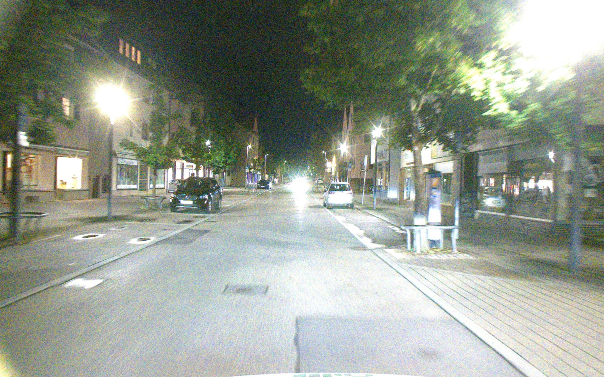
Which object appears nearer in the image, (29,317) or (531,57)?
(29,317)

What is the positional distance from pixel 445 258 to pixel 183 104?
54594mm

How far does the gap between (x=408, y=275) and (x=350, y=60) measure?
214 inches

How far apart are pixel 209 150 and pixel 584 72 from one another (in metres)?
30.1

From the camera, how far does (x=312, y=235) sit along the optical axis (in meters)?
15.6

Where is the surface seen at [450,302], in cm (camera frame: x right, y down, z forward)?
(193, 149, 681)

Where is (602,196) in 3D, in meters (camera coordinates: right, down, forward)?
(8.98, 0.33, 15.41)

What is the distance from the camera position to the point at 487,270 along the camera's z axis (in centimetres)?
899

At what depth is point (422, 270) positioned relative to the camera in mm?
9150

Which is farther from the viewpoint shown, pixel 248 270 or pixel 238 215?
pixel 238 215

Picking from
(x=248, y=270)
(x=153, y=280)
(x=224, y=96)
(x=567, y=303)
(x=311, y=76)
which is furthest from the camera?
(x=224, y=96)

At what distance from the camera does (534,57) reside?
1181cm

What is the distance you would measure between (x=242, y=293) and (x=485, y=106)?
7.23 meters

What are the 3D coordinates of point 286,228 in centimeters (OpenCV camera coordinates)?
(-70, 143, 1758)

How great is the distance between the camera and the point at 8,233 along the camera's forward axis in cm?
1399

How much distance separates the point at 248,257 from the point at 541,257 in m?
6.08

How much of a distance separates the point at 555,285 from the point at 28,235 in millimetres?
12040

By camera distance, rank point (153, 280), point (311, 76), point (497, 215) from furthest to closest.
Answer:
point (497, 215) → point (311, 76) → point (153, 280)

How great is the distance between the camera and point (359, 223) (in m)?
19.7

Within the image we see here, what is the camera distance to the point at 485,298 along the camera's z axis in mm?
6867

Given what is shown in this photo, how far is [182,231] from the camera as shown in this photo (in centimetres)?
1652

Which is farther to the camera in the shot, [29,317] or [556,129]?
[556,129]

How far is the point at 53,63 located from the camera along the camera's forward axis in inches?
440
